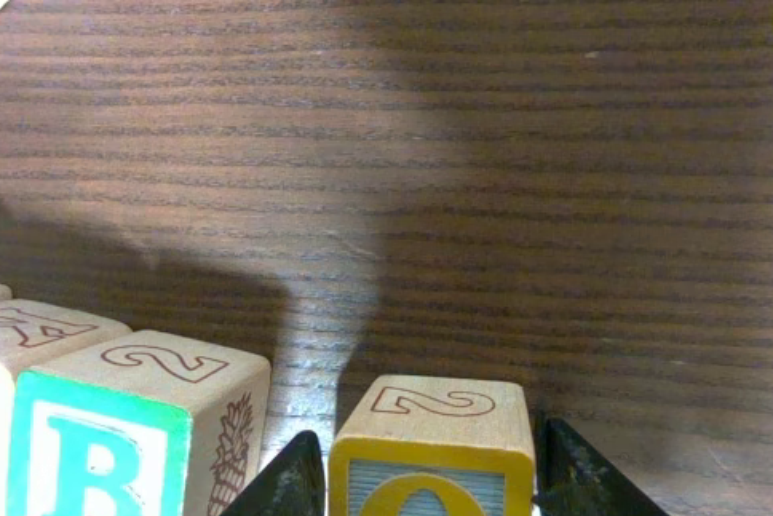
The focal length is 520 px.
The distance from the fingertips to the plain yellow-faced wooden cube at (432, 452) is 0.02 meters.
